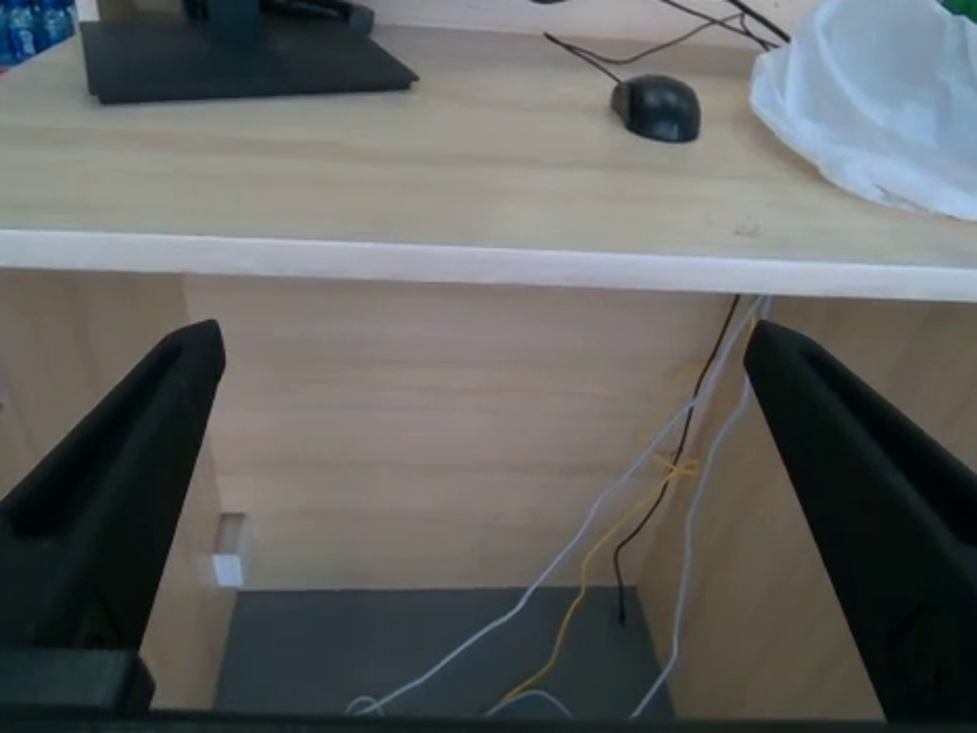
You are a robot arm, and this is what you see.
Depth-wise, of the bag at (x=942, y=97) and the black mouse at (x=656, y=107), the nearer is the bag.
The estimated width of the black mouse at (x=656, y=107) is 6.0 centimeters.
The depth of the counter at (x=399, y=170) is 38.0 centimeters.
